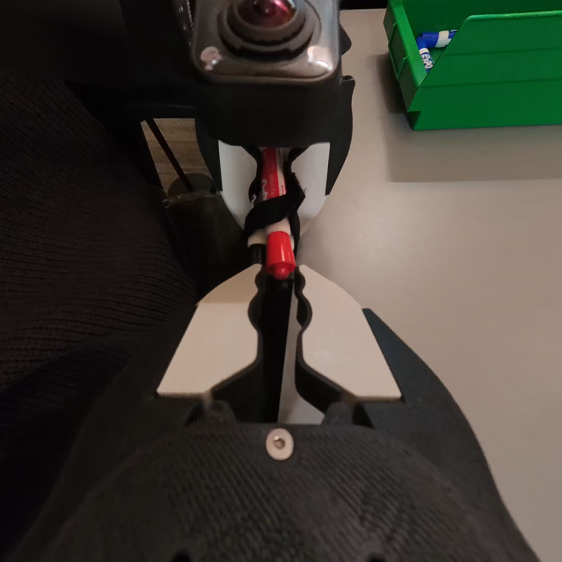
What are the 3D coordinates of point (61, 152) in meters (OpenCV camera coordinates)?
(-0.176, -0.103, 0.189)

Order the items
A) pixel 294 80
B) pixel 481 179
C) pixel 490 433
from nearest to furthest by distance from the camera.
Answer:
1. pixel 294 80
2. pixel 490 433
3. pixel 481 179

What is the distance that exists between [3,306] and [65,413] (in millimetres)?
83

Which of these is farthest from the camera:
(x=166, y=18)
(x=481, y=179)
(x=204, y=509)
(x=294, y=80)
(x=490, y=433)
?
(x=481, y=179)

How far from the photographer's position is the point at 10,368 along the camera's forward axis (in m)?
0.134

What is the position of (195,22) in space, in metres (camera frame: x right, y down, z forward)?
(-0.024, -0.071, 0.065)

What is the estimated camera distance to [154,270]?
0.205 metres

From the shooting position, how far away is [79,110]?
0.659 ft

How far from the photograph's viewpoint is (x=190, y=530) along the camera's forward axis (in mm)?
39

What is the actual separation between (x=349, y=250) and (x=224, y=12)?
0.191 m

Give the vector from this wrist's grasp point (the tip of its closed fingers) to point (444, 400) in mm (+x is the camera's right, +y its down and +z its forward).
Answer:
(44, 39, -82)

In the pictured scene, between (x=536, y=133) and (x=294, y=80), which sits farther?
(x=536, y=133)

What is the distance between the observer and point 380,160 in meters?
0.274

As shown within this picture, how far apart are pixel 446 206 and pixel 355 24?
38.7cm

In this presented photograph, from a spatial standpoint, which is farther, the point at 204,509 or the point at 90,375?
the point at 90,375

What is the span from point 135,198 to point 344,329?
252 mm

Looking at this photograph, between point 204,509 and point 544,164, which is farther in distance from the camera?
point 544,164

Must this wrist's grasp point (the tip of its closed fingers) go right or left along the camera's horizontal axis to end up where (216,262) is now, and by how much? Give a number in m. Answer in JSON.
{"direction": "left", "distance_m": 0.080}

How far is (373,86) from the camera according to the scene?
32.7 cm

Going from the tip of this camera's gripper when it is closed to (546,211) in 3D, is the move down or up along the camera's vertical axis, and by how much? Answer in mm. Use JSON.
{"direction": "up", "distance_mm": 62}

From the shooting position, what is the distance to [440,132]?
0.285 meters

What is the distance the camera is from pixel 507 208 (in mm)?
237

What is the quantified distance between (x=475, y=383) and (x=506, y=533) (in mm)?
176

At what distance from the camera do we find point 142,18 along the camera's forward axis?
0.190 m

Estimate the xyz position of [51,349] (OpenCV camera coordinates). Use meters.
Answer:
(-0.143, 0.043, 0.147)

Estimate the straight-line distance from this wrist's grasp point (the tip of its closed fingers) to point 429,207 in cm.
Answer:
19.6

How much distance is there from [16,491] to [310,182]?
0.298m
